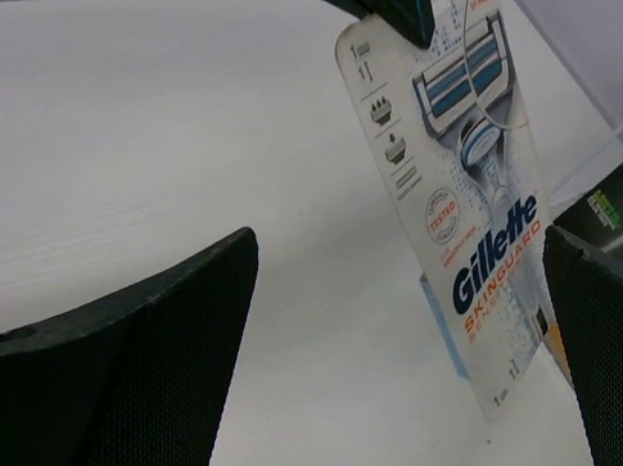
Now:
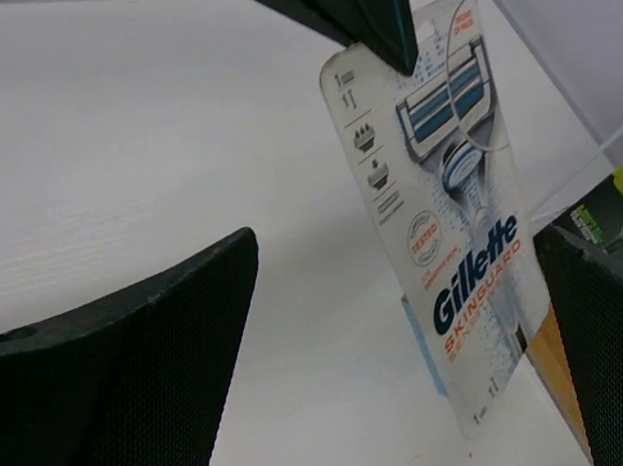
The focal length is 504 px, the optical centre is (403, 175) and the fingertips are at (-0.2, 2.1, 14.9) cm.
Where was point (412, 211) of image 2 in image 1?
[430, 188]
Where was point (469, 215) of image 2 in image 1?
[488, 193]
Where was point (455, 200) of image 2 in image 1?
[473, 178]
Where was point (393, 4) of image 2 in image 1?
out of view
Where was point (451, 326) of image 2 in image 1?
[471, 306]
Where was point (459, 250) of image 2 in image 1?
[478, 229]
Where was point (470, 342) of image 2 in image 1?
[490, 322]
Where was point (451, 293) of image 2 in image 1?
[470, 272]
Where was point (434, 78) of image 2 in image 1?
[451, 53]
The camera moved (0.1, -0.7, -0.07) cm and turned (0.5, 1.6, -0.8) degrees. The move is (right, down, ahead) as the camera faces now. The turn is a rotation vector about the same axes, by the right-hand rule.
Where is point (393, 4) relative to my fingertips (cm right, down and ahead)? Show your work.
Same point in image 1: out of view, so can't triangulate
Depth by eye ≈ 18.1 cm
Right of the camera = (x - centre x) * depth / focal length = (393 - 403) * 18.1 / 504 = -0.4 cm
Down from the camera = (y - centre y) * depth / focal length = (4 - 175) * 18.1 / 504 = -6.1 cm
Offset = (right, down, depth) - fingertips = (-0.4, -6.1, 18.1) - (-0.2, 2.1, 14.9) = (-0.2, -8.2, 3.2) cm
Between the fingers? no
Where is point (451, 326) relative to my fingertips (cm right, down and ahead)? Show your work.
Same point in image 1: (471, 306)
Lens distortion: small
Corrected for the turn = (471, 306) rotated by (-0.5, -1.6, 0.8) degrees = (455, 311)
Disparity in y = 311 - 326 = -15 px
Pixels from centre = 311 - 175 = 136 px
Depth = (focal length * move down - pixels from centre * move ahead) / disparity = (504 * (-0.7) - 136 * (-0.07)) / (-15) = (-352.8 - (-9.52)) / (-15) = -343.28 / (-15) = 22.9 cm
Right of the camera = (x - centre x) * depth / focal length = (451 - 403) * 22.9 / 504 = 2.2 cm
Down from the camera = (y - centre y) * depth / focal length = (326 - 175) * 22.9 / 504 = 6.9 cm
Offset = (right, down, depth) - fingertips = (2.2, 6.9, 22.9) - (-0.2, 2.1, 14.9) = (2.4, 4.8, 8.0) cm
Between the fingers? no
